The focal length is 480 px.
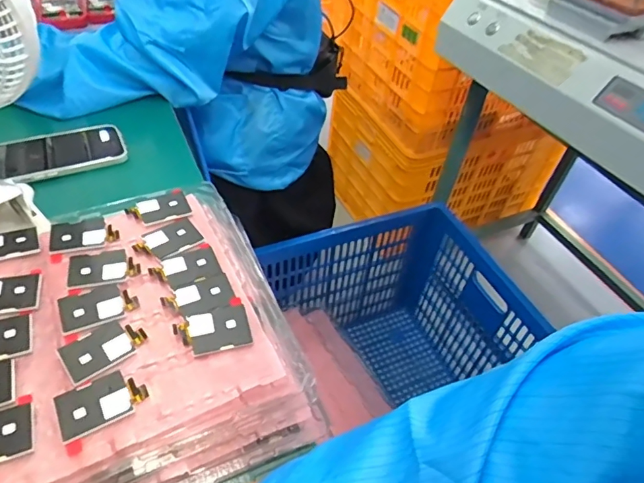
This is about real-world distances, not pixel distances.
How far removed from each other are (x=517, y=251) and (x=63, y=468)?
1640 millimetres

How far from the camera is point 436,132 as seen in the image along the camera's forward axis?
124.9 centimetres

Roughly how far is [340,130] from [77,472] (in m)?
1.362

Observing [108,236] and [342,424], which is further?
[342,424]

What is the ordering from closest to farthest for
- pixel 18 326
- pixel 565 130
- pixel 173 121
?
pixel 18 326, pixel 173 121, pixel 565 130

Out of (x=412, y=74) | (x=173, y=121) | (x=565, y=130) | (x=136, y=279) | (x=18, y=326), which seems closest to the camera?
(x=18, y=326)

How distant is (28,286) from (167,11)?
43.7 cm

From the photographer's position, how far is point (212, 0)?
2.094ft

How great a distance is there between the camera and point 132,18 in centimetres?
64.0

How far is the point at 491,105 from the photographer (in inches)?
50.62

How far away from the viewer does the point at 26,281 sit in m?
0.393

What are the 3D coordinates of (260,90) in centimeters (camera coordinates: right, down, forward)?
(-11.3, -28.0, 88.5)

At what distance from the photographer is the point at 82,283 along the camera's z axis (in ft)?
1.303

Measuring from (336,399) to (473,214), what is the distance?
0.944m

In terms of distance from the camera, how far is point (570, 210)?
74.15 inches

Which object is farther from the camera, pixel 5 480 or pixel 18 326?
pixel 18 326

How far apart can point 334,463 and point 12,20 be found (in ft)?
1.287

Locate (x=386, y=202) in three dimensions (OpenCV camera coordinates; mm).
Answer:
(192, -114, 1414)

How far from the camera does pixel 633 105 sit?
0.667 metres

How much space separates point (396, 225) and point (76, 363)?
0.851 meters

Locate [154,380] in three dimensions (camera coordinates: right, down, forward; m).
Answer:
(-0.124, 0.102, 0.350)

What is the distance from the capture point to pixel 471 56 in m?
0.853

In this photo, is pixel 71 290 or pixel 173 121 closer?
pixel 71 290
